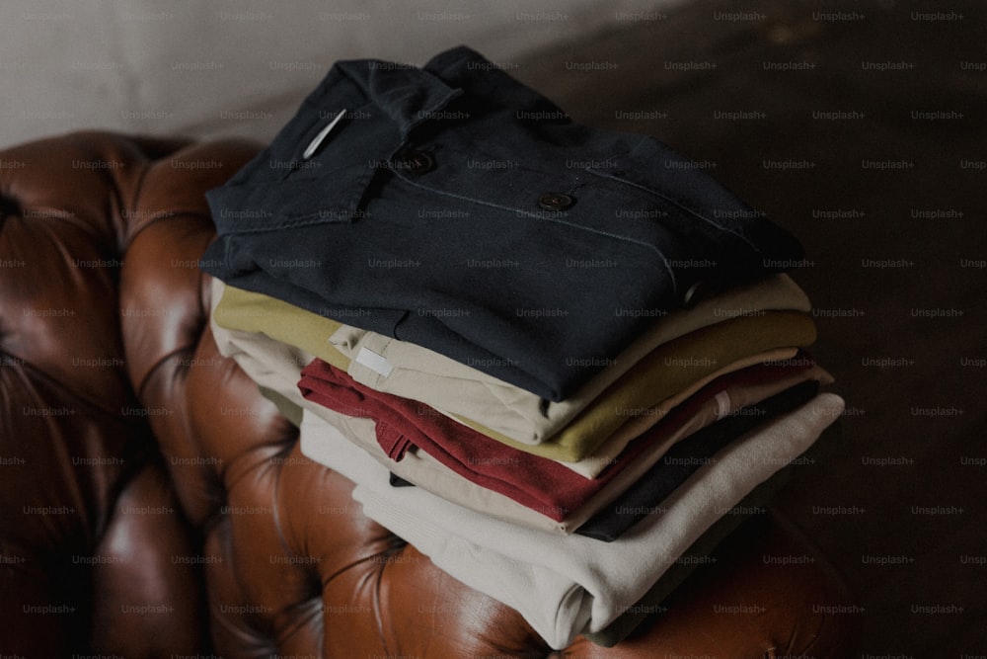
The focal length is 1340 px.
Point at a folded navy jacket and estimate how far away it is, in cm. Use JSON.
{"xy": [482, 219], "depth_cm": 85.8}
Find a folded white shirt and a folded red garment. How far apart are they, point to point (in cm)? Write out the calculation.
Folded white shirt: pixel (553, 559), depth ≈ 80.8 cm
Folded red garment: pixel (495, 455), depth ≈ 82.2 cm
Offset across the image ≈ 7.0 cm
Depth offset = 82.2 - 80.8 = 1.4 cm
Straight-line distance = √(offset across the image² + depth offset²) = √(7.0² + 1.4²) = 7.1 cm
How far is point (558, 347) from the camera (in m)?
0.77
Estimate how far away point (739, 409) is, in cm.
87.5
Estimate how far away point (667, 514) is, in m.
0.83
